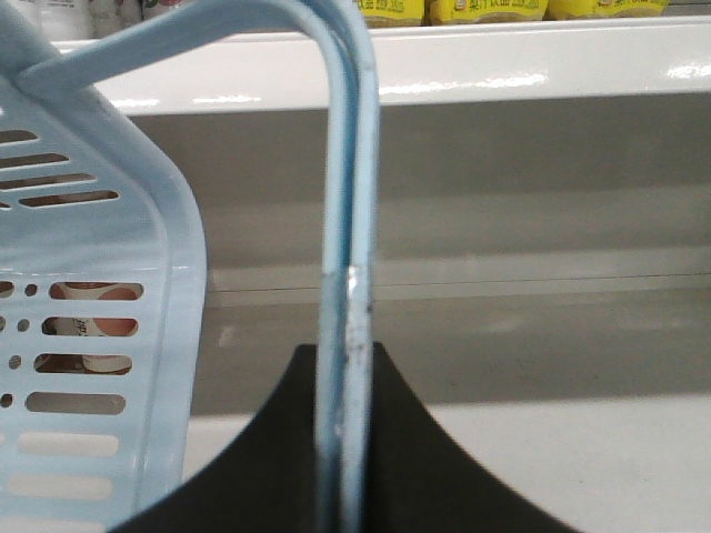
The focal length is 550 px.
[request] Distance between pixel (264, 438) and pixel (652, 469) please
Measure in m. Format: JSON
[reply] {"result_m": 0.423}
[request] how far is pixel (476, 200) from pixel (446, 177) in real life
Measure in m. Format: JSON
[reply] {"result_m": 0.041}
[request] Estimate how far from the lens pixel (651, 394) is. Measure in m. Format: JSON
[reply] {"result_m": 0.473}
[request] What depth does the camera see pixel (476, 200) at? Measure in m. Format: JSON
[reply] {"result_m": 0.545}
[request] I'd like to know the distance between pixel (417, 337) and pixel (651, 394). Measure in m. Format: JSON
[reply] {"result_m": 0.210}
